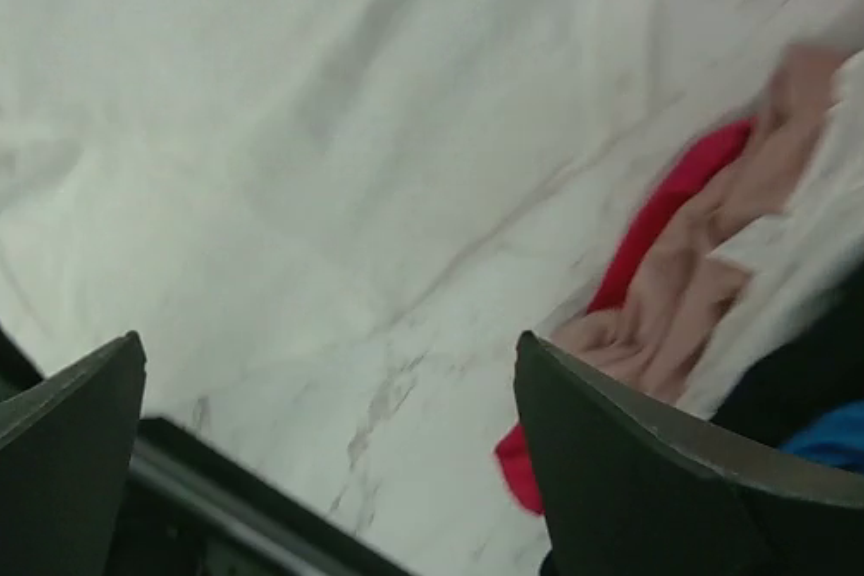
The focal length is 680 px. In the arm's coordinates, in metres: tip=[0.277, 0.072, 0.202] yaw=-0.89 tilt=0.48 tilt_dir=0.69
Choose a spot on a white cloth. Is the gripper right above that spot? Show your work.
White cloth: pixel (799, 251)
Where the gripper would land: (330, 157)
Offset right in the image ≈ 0.194 m
Offset up in the image ≈ -0.024 m
Image right, in the arm's axes = (cos(yaw), sin(yaw)) = (cos(-0.89), sin(-0.89)) = (0.629, -0.777)
Image up, in the arm's axes = (-sin(yaw), cos(yaw)) = (0.777, 0.629)
Move = offset right × image right + offset up × image up = 0.194 × (0.629, -0.777) + (-0.024) × (0.777, 0.629) = (0.103, -0.166) m
Target = tip + move = (0.277, 0.072) + (0.103, -0.166) = (0.380, -0.094) m
Distance to move = √(0.103² + (-0.166)²) = 0.195 m
Lined up (within 0.02 m)? 0.195 ≥ 0.02, so no
